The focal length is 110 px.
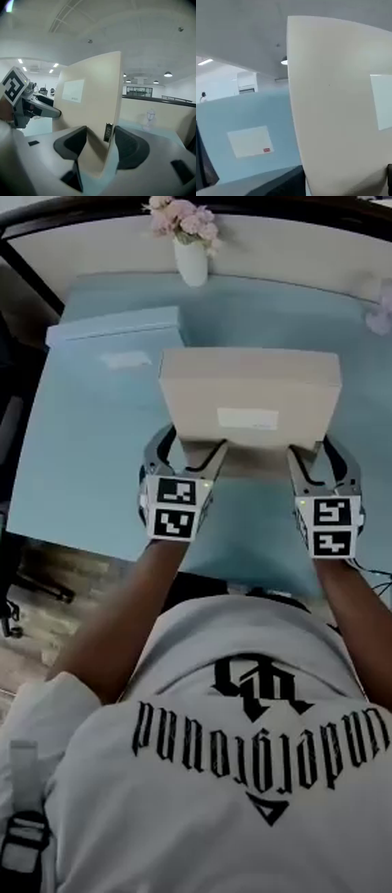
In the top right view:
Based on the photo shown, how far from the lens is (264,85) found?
6214mm

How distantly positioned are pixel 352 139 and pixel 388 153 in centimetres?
3.9

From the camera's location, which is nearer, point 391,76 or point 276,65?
point 391,76

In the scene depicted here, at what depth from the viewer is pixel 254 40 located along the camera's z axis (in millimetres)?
3956

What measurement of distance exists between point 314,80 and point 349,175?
7.4cm

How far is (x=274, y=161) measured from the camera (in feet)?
0.73

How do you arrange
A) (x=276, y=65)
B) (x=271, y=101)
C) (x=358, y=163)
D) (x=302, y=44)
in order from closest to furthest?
(x=358, y=163) → (x=302, y=44) → (x=271, y=101) → (x=276, y=65)

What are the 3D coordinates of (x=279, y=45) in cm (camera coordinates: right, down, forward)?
(-69.9, -211.8, 470.9)

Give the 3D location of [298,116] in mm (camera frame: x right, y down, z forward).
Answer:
(3, 12, 74)

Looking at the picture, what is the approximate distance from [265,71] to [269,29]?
2228 millimetres

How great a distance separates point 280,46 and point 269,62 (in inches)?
42.69

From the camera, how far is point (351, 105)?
7.1 cm

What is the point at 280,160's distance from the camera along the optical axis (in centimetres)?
22.4

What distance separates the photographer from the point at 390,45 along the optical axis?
0.259 feet

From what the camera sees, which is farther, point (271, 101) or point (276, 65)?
point (276, 65)

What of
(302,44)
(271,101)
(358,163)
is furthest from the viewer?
(271,101)

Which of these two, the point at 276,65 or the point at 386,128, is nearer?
the point at 386,128

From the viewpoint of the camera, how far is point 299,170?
7.2 cm

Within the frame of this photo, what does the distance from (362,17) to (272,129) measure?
4.10 m

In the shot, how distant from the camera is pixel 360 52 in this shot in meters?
0.08

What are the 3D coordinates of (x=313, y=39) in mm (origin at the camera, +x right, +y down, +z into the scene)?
(12, -46, 84)

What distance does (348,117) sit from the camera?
0.07 meters

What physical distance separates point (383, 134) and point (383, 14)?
13.825 ft
